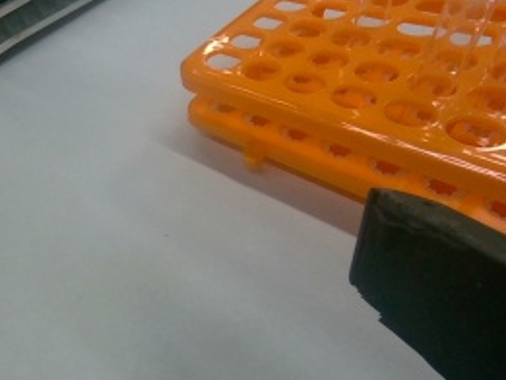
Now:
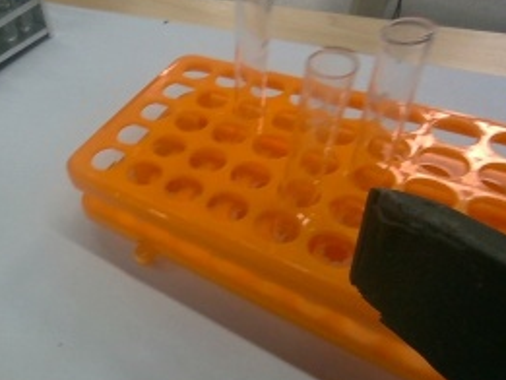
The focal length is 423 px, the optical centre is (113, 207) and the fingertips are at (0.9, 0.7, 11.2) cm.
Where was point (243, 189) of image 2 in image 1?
[369, 82]
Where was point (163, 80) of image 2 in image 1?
out of view
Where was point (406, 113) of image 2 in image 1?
out of view
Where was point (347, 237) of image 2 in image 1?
[490, 120]
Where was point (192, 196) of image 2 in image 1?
[315, 89]
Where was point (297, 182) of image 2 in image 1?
[431, 75]
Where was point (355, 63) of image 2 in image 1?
out of view
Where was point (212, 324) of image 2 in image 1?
[321, 223]
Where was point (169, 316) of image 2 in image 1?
[276, 216]
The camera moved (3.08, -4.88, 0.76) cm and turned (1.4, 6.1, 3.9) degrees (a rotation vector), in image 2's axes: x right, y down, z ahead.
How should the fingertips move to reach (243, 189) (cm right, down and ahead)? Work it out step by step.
Same point in image 1: (369, 82)
Lens distortion: small
Without the rotation = (369, 82) rotated by (-1.4, -6.1, -3.9) degrees = (302, 85)
Shift in y = 85 - 189 = -104 px
Pixels from centre = 85 - 207 = -122 px
Depth = (focal length * move down - pixels from centre * move ahead) / shift = (423 * (-4.88) - (-122) * 0.76) / (-104) = (-2064.24 - (-92.72)) / (-104) = -1971.52 / (-104) = 19.0 cm
Right of the camera = (x - centre x) * depth / focal length = (243 - 113) * 19.0 / 423 = 5.8 cm
Down from the camera = (y - centre y) * depth / focal length = (189 - 207) * 19.0 / 423 = -0.8 cm
From the fingertips = (right, down, depth) - fingertips = (5.8, -0.8, 19.0) - (0.9, 0.7, 11.2) = (4.9, -1.5, 7.8) cm
Would the fingertips close on that exact spot? no
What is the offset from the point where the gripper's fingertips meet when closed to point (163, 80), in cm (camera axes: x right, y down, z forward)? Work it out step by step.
Same point in image 1: out of view, so can't triangulate
Depth: about 25.5 cm
Right of the camera = (x - centre x) * depth / focal length = (163 - 113) * 25.5 / 423 = 3.0 cm
Down from the camera = (y - centre y) * depth / focal length = (80 - 207) * 25.5 / 423 = -7.7 cm
From the fingertips = (right, down, depth) - fingertips = (3.0, -7.7, 25.5) - (0.9, 0.7, 11.2) = (2.1, -8.4, 14.3) cm
Would the fingertips close on that exact spot? no
